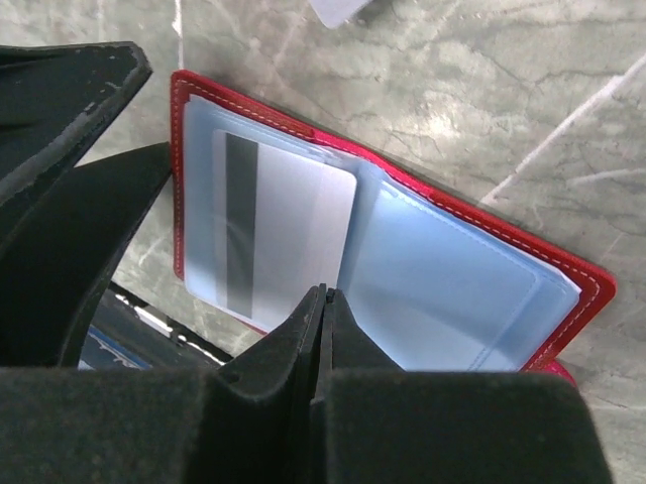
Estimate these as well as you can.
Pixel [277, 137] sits 0.15 metres from the camera.
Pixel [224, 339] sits 0.25 metres from the camera.
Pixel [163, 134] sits 0.19 metres from the camera.
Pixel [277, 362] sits 0.08 metres from the camera.
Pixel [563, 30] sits 0.10 metres from the camera.
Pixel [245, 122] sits 0.16 metres from the camera.
